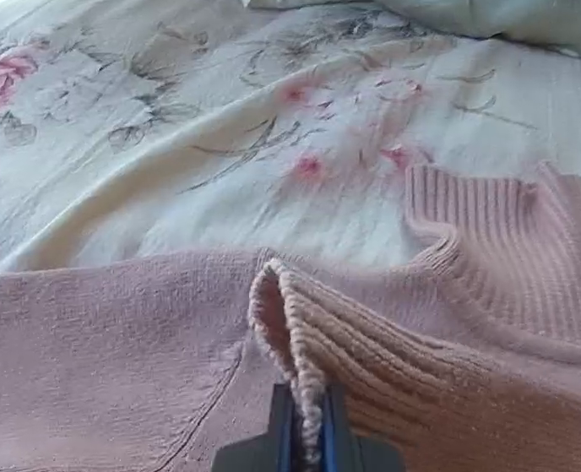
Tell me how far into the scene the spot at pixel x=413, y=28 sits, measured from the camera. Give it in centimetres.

Estimated at 50.9 cm.

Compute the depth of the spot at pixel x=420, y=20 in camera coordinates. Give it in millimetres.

Roughly 503 mm from the viewpoint.

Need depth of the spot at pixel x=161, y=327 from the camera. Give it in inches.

Maybe 10.9 in.

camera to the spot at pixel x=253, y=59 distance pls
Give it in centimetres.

I'd say 45.4 cm.

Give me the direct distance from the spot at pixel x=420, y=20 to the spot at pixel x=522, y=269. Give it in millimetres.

I get 329 mm.

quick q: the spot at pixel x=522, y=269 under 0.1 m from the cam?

No.

